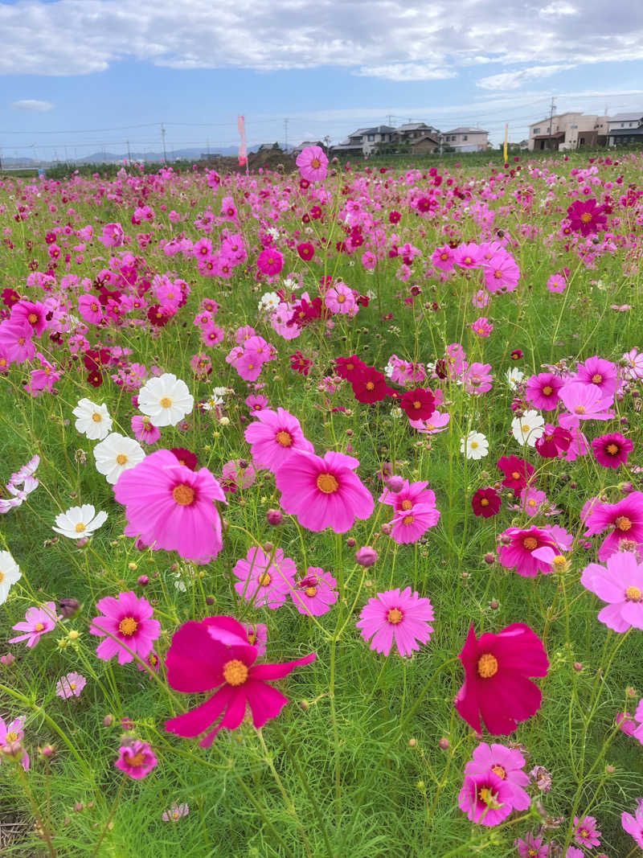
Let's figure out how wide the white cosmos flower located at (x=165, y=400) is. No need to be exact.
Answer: 6 centimetres
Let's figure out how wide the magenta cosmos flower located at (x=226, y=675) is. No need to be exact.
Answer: 8 centimetres
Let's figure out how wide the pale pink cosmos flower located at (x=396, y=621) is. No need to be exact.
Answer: 7 centimetres
